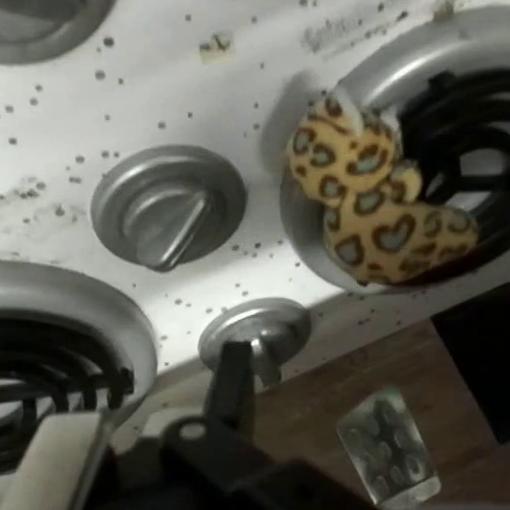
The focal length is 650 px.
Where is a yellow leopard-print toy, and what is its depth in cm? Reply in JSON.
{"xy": [394, 236], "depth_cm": 19.3}
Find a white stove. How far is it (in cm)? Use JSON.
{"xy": [176, 76], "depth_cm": 19.4}
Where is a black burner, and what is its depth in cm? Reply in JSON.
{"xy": [22, 362], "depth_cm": 24.8}
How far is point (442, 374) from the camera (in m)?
0.331
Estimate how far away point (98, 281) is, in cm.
24.7
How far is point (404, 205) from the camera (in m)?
0.193
